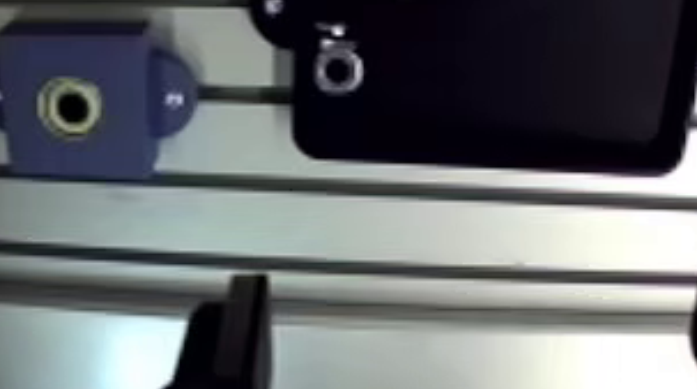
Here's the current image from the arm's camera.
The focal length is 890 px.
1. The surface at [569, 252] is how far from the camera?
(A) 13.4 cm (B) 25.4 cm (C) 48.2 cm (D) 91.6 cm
(C) 48.2 cm
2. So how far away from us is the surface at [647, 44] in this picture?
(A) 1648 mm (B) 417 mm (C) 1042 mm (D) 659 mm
(B) 417 mm
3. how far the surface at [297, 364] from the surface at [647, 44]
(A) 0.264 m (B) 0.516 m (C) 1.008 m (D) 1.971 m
(A) 0.264 m
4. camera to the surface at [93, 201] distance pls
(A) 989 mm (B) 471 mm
(B) 471 mm
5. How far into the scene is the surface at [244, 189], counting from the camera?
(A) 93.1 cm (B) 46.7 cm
(B) 46.7 cm
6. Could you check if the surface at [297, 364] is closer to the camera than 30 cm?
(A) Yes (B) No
(B) No
